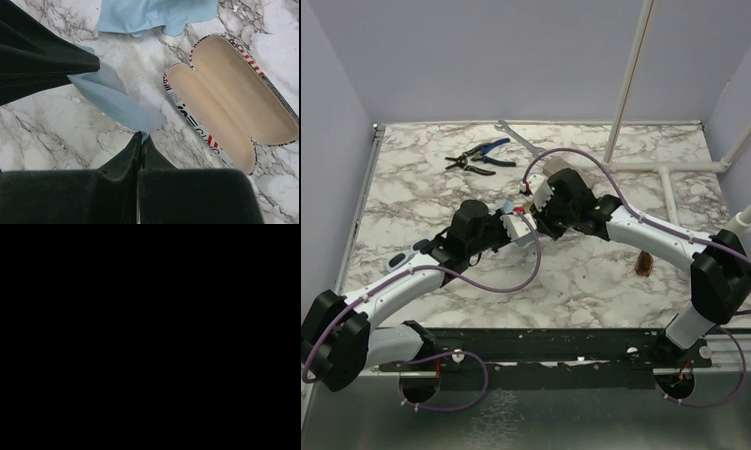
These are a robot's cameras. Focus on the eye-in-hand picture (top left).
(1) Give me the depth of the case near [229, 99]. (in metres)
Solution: 0.243 m
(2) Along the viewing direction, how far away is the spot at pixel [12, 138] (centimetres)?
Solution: 26.1 cm
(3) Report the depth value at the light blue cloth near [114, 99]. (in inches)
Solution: 4.5 in
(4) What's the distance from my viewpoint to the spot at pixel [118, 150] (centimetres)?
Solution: 25.8 cm
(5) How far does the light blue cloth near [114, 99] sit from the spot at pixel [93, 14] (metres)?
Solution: 0.186 m
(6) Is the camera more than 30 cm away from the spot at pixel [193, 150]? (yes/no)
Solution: no
